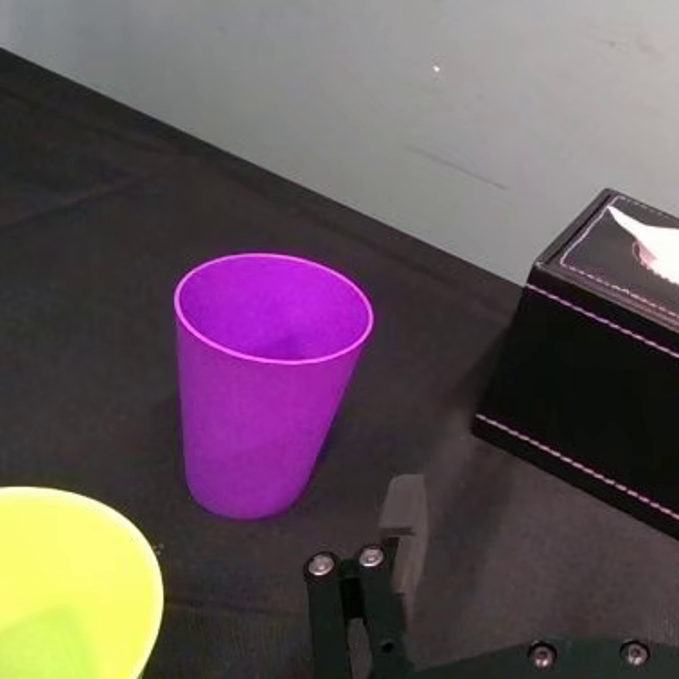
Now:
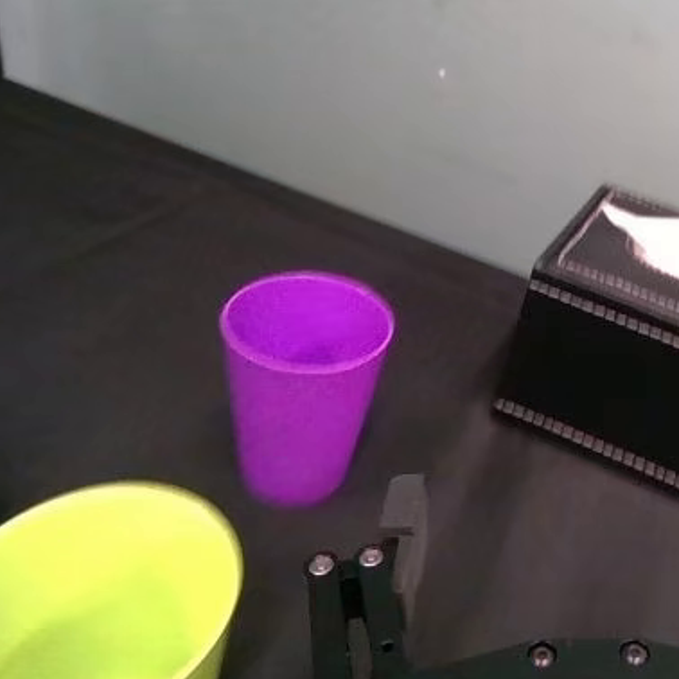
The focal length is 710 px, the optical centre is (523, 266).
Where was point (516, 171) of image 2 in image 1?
[506, 177]
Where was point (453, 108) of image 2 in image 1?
[445, 107]
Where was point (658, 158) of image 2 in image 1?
[654, 174]
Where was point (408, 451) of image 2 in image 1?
[378, 462]
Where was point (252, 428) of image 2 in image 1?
[201, 424]
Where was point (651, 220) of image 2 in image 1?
[659, 228]
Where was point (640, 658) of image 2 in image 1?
on the gripper
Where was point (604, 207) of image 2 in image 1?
[609, 209]
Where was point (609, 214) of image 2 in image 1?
[616, 216]
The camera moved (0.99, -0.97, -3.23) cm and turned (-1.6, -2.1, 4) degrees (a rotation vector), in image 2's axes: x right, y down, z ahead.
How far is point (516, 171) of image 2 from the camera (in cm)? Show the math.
In image 1: (506, 177)
Lens distortion: small
Without the rotation = (506, 177) rotated by (1.6, 2.1, -4) degrees = (525, 157)
Parallax in y = 157 − 171 = -14 px
Pixels from centre = 157 − 266 = -109 px
Depth = (focal length × move down − pixels from centre × move ahead) ÷ parallax = (710 × (-0.97) − (-109) × (-3.23)) ÷ (-14) = (-688.7 − 352.07) ÷ (-14) = -1040.77 ÷ (-14) = 74.3 cm
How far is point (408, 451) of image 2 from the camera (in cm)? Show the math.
In image 1: (378, 462)
Lens distortion: small
Without the rotation = (378, 462) rotated by (1.6, 2.1, -4) degrees = (419, 448)
Parallax in x = 419 − 408 = 11 px
Pixels from centre = 419 − 523 = -104 px
Depth = (focal length × move right − pixels from centre × move ahead) ÷ parallax = (710 × 0.99 − (-104) × (-3.23)) ÷ 11 = (702.9 − 335.92) ÷ 11 = 366.98 ÷ 11 = 33.4 cm
